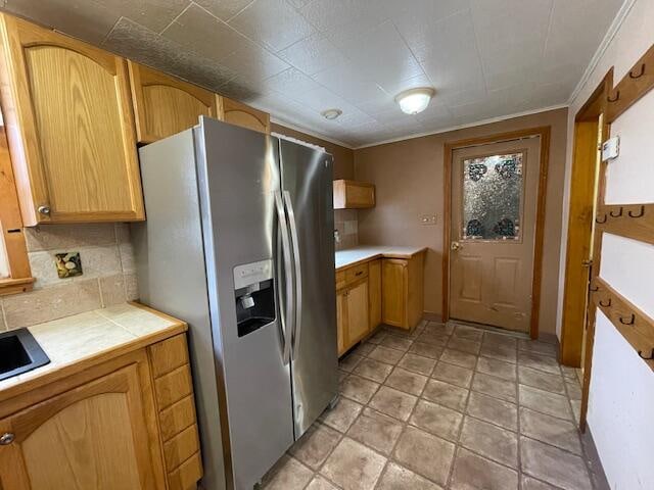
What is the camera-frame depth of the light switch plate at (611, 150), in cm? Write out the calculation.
Edges: (610, 137), (610, 160)
Physical size across the view: about 10.7 cm
Size in the image = 160 - 137 = 23 px
Focal length: about 270 px
Depth = focal length * physical size / size in the image = 270 * 10.7 / 23 = 125.6 cm
